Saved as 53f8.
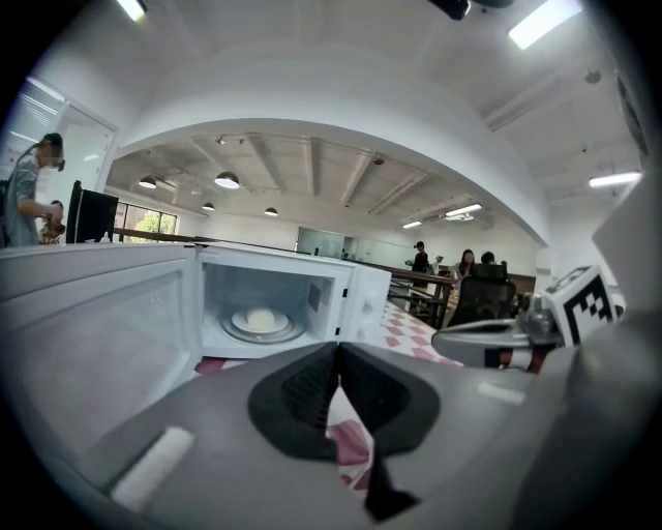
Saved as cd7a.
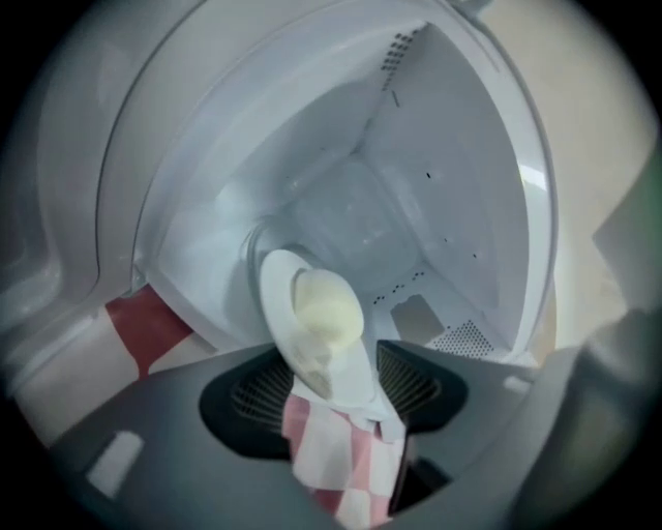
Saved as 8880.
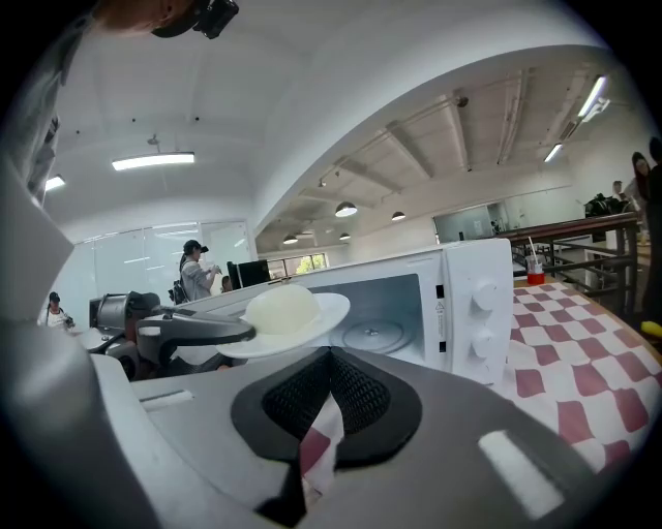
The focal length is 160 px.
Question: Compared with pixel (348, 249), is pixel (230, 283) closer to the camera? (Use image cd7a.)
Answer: Yes.

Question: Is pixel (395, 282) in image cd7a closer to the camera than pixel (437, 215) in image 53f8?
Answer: Yes.

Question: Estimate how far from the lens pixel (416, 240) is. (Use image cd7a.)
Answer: 0.31 metres.

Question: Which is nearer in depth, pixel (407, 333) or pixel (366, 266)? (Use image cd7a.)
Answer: Pixel (407, 333).

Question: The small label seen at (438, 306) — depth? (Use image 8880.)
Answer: 0.23 metres.

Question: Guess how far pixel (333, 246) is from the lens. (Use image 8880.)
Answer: 5.70 metres.

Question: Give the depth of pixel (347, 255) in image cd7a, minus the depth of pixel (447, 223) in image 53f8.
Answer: -4.54 metres.

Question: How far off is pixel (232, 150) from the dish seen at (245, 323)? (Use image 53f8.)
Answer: 4.59 metres.

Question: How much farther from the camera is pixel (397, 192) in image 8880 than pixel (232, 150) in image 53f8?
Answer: 2.13 metres.

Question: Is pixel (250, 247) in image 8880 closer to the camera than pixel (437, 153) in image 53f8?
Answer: No.

